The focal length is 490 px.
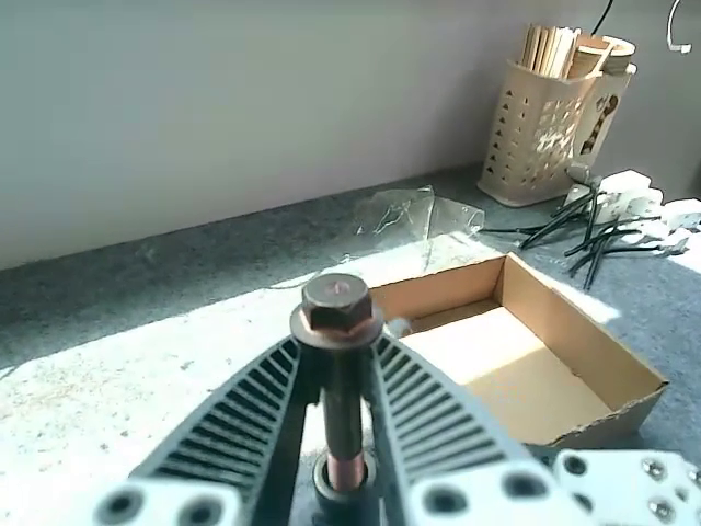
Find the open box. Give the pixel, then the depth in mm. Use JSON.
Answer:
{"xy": [630, 378], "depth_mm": 334}

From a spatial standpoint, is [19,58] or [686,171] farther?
[686,171]

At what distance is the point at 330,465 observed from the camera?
13.3 centimetres

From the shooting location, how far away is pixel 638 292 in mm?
475

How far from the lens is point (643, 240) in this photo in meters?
0.55

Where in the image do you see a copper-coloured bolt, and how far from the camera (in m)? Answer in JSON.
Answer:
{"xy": [341, 312], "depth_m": 0.110}

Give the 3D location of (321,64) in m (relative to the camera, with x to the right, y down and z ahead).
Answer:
(-0.028, -0.192, 0.478)

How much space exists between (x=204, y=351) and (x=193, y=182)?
0.607 feet

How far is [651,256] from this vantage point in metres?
0.53

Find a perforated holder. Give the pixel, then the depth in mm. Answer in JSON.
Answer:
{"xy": [553, 110], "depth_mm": 532}

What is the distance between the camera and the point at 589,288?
1.551 ft

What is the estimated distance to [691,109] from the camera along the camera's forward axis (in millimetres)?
890

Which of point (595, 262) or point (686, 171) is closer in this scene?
point (595, 262)

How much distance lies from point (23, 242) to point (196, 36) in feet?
0.74

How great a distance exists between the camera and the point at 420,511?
73 millimetres

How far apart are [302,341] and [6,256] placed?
1.364 feet

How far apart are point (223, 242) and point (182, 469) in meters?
0.41

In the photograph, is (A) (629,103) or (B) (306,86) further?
(A) (629,103)

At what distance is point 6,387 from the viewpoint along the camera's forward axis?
1.067ft

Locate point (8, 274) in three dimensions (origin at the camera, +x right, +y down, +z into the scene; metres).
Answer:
(-0.289, 0.010, 0.417)
